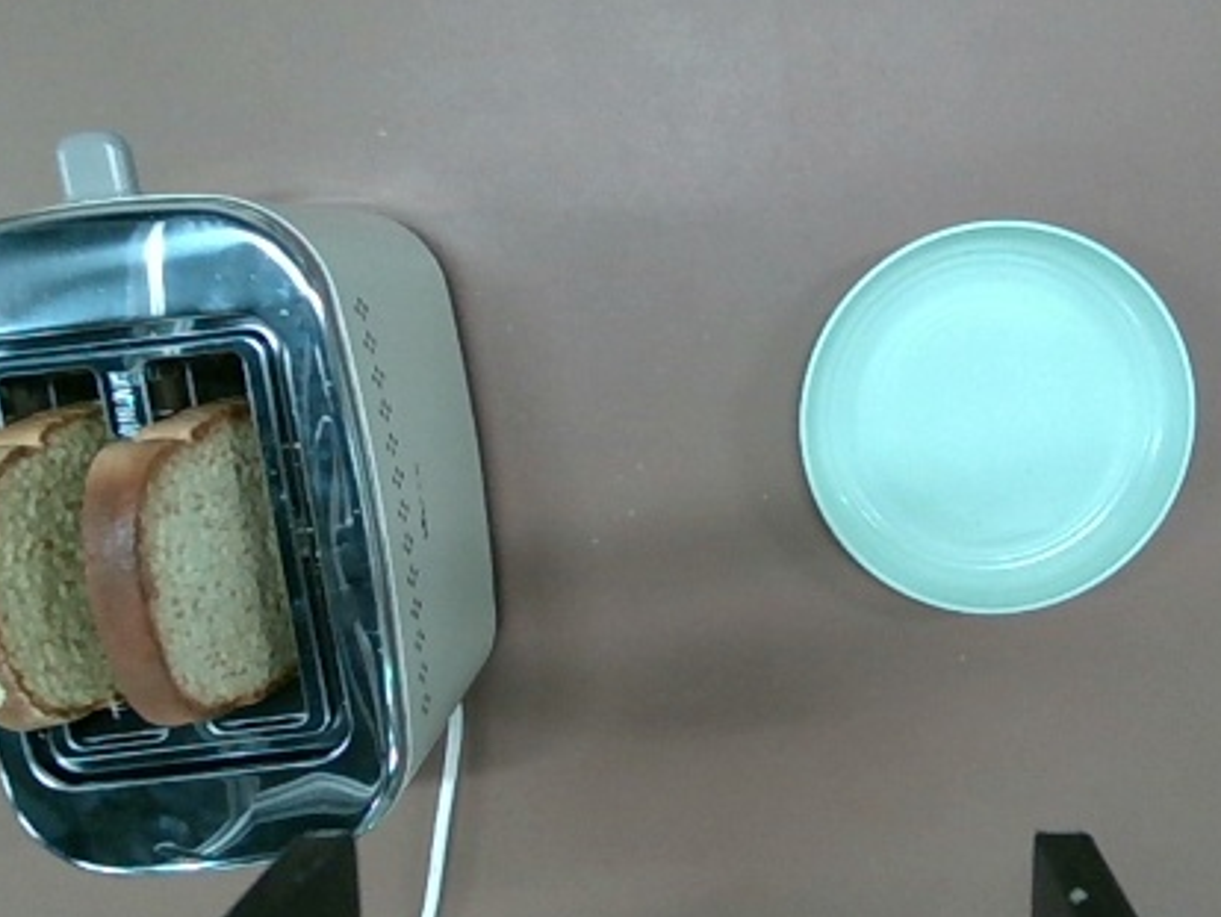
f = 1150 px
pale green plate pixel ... (x=998, y=420)
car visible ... N
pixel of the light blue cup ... not visible
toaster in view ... Y
